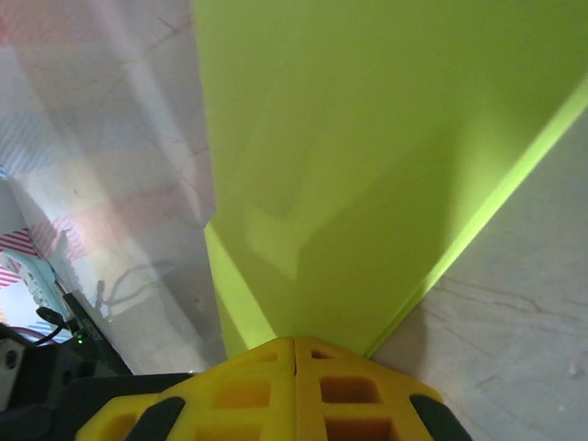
(1) Of the surface at column 348, row 337 and the surface at column 63, row 246, which lies nearer to the camera?
Solution: The surface at column 348, row 337.
(2) How much more distant than the surface at column 378, row 271 is the surface at column 150, row 122? (Unit: millimeters)
Solution: 44 millimetres.
(3) distance camera the surface at column 200, row 173
(Unit: millimeters)
Solution: 100 millimetres.
(4) Guess how far the surface at column 264, row 132 is from the lens. (Unit: millimeters)
Solution: 76 millimetres.
(5) What's the distance from my viewpoint to the surface at column 510, row 190? (Unit: millimeters)
Solution: 46 millimetres.
